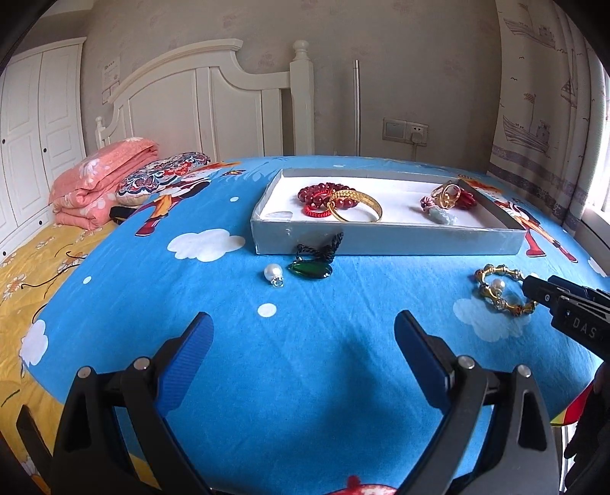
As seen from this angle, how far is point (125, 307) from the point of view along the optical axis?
5.94 inches

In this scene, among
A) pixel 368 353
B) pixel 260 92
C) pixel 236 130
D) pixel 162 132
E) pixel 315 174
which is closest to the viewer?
pixel 368 353

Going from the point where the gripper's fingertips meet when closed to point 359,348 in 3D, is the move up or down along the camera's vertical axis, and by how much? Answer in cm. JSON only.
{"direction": "down", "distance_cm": 2.3}

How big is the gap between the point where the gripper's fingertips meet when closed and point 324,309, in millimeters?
27

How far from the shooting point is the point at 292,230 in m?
0.189

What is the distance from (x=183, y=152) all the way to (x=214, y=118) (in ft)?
0.836

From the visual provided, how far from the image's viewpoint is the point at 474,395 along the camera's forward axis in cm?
4.8

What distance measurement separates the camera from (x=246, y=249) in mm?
216

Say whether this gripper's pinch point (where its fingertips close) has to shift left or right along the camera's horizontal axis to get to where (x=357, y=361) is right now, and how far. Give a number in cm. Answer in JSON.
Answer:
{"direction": "right", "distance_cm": 3.0}

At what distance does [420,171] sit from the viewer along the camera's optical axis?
45.5cm

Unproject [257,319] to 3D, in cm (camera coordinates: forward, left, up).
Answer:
(14.8, 3.1, -4.5)

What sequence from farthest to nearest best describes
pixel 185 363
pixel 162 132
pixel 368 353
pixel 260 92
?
pixel 162 132 > pixel 260 92 > pixel 368 353 > pixel 185 363

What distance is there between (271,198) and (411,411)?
0.794 ft

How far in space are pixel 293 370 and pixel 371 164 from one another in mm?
469

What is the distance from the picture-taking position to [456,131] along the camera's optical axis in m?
0.680

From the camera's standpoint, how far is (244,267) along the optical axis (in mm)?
194

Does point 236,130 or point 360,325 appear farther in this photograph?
point 236,130

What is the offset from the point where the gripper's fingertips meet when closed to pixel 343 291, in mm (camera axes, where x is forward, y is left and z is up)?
(36, -28, 5)

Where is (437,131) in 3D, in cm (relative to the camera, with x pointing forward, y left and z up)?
(70.8, -50.5, 45.2)

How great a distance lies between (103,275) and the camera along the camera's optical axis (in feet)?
0.602

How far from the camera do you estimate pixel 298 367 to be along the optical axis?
4.66 inches

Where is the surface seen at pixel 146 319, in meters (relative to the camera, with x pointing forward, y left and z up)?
(0.143, 0.118, -0.052)

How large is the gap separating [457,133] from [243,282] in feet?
3.092

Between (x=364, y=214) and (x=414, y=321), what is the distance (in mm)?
184

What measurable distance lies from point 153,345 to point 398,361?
15.4 cm

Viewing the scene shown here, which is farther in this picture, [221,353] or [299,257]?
[299,257]

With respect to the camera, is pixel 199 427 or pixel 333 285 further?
pixel 333 285
